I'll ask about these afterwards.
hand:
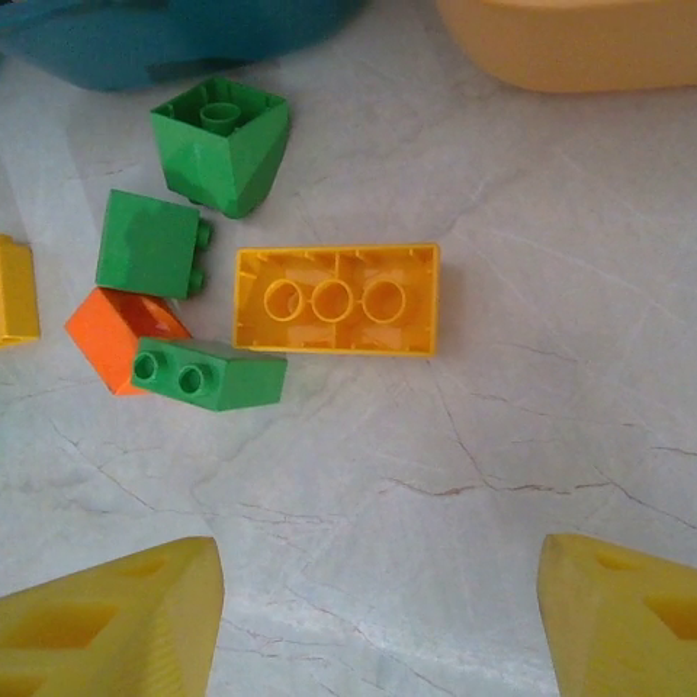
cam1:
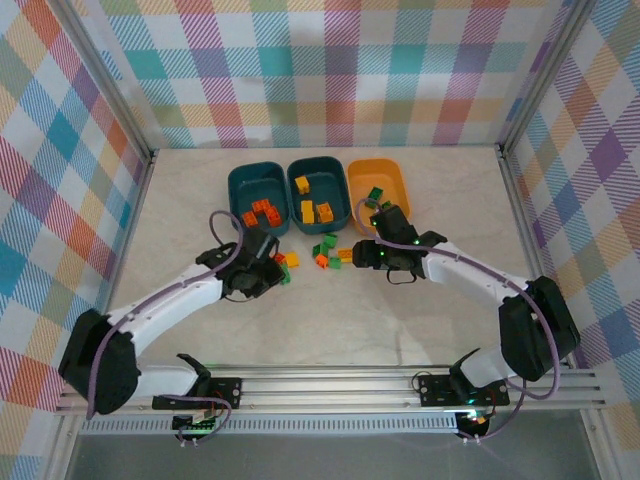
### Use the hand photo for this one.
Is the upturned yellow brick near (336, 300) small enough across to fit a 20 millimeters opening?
Nope.

